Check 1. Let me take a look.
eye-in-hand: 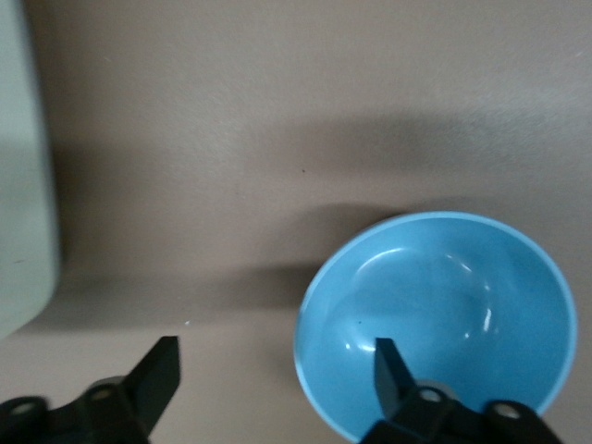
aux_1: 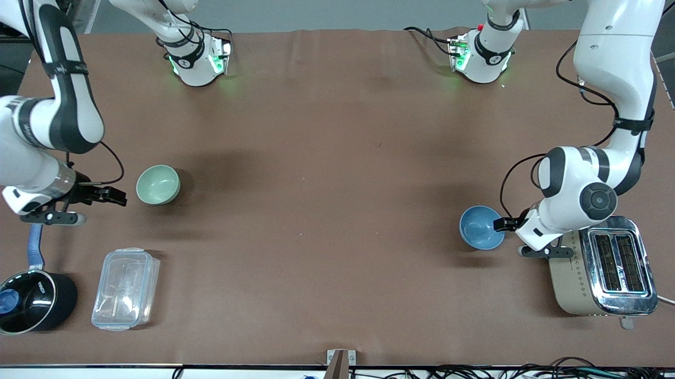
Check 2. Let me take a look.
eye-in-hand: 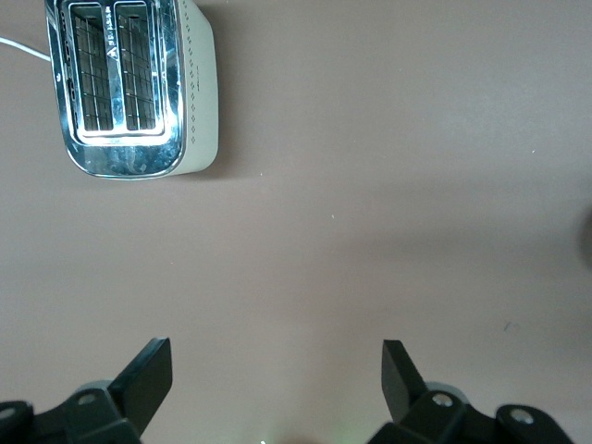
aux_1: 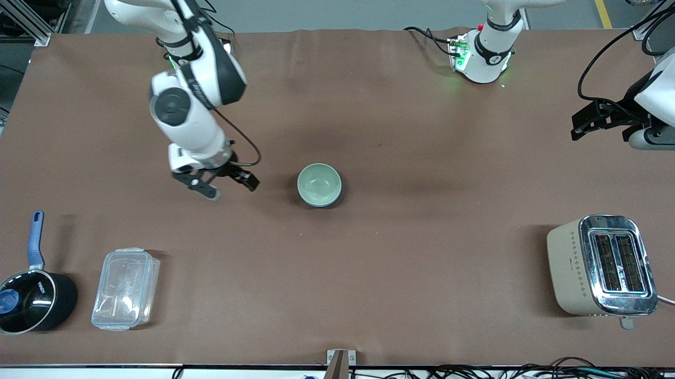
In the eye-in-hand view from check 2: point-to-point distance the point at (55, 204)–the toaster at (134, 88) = 318 mm.
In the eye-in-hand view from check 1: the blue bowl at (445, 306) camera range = 213 mm.
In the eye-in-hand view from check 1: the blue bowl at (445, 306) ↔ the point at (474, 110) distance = 113 mm.
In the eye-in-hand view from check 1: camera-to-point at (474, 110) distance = 194 mm.
